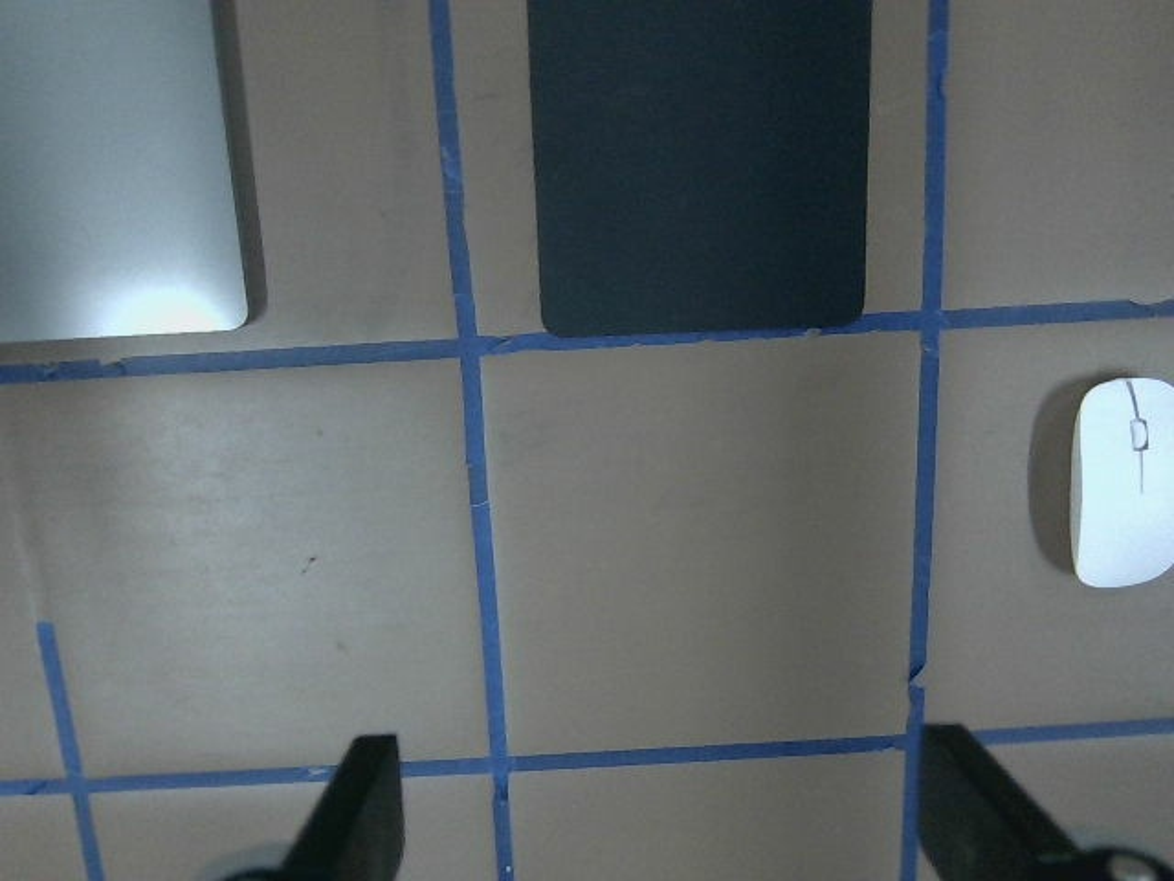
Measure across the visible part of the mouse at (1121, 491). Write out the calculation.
True span ≈ 11.2 cm
Endpoints: (1121, 379), (1121, 586)
Span in pixels = 586 - 379 = 207 px
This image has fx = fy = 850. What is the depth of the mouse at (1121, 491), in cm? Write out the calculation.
Depth = focal length · true span / span in pixels = 850 · 11.2 / 207 = 46.0 cm
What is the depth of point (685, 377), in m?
0.444
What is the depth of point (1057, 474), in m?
0.456
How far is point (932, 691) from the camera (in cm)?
48.2
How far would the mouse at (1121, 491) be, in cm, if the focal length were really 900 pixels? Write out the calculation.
Depth = focal length · true span / span in pixels = 900 · 11.2 / 207 = 48.7 cm
